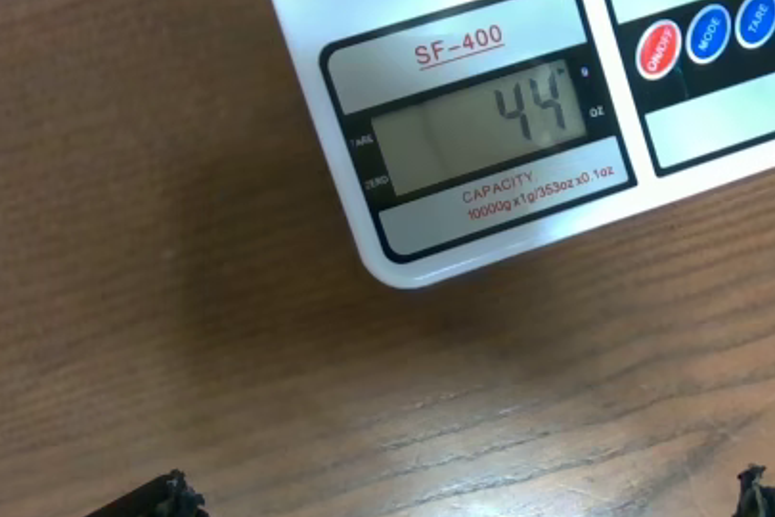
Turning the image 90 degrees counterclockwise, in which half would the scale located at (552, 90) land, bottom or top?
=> top
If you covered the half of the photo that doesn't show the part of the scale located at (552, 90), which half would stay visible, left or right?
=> right
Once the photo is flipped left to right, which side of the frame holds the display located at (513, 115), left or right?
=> left
